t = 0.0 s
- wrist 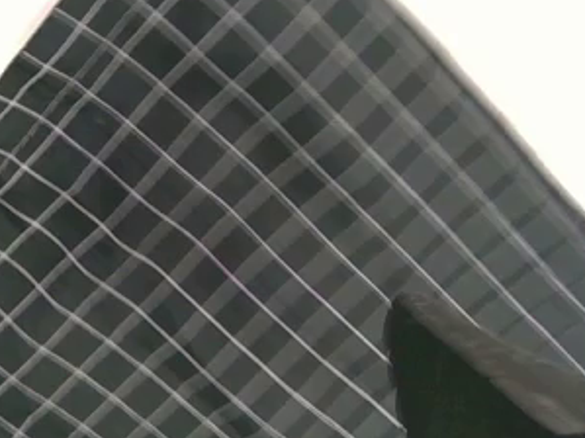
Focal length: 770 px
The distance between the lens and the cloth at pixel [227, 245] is 27.0 centimetres.
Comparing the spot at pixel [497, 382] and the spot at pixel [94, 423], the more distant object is the spot at pixel [94, 423].
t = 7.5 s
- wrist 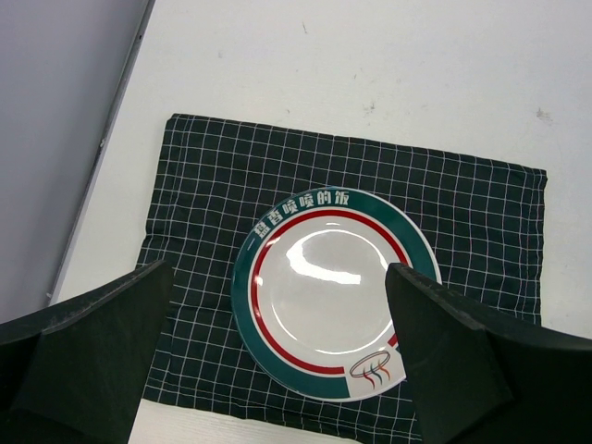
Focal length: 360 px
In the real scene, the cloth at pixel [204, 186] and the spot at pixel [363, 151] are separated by 17.0 centimetres, point to point.
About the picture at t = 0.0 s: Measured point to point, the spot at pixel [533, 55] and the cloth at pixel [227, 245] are 12.7 centimetres apart.
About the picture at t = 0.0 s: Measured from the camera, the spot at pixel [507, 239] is 29.8 centimetres away.
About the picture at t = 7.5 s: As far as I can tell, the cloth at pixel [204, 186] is 37.9 centimetres from the camera.
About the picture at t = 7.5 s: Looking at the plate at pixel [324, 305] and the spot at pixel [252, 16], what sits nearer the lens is the plate at pixel [324, 305].
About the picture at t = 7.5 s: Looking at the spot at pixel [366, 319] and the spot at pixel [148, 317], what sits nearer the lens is the spot at pixel [148, 317].
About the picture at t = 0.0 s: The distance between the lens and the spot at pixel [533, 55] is 28.1 centimetres.
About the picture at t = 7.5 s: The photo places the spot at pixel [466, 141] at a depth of 39.2 centimetres.
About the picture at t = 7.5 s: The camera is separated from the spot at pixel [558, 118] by 39.7 centimetres.
